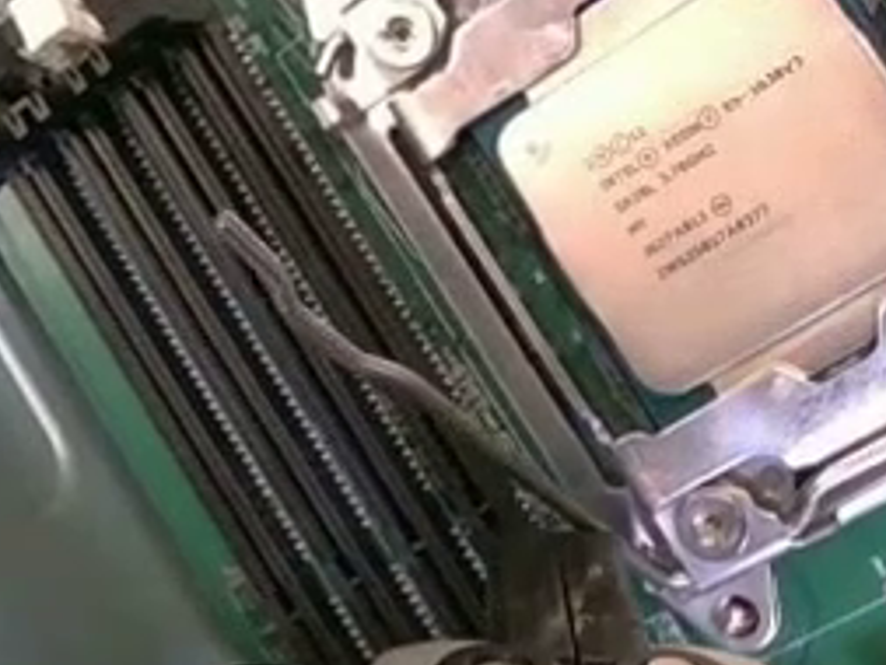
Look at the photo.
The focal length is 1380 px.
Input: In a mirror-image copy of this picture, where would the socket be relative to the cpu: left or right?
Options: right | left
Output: right
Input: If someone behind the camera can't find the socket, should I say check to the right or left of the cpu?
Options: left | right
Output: left
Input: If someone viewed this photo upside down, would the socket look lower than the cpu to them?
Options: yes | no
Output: yes
